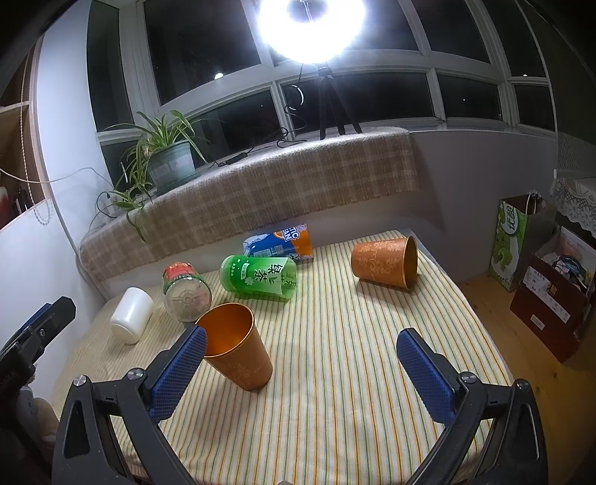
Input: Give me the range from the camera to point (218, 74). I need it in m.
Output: 0.860 meters
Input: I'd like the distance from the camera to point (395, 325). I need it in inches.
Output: 10.2 inches
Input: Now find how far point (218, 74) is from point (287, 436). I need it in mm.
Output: 1404 millimeters
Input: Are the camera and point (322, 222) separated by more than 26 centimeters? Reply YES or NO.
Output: YES
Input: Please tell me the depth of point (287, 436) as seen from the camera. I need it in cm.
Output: 17.5 centimeters
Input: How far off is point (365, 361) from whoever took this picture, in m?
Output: 0.229 meters
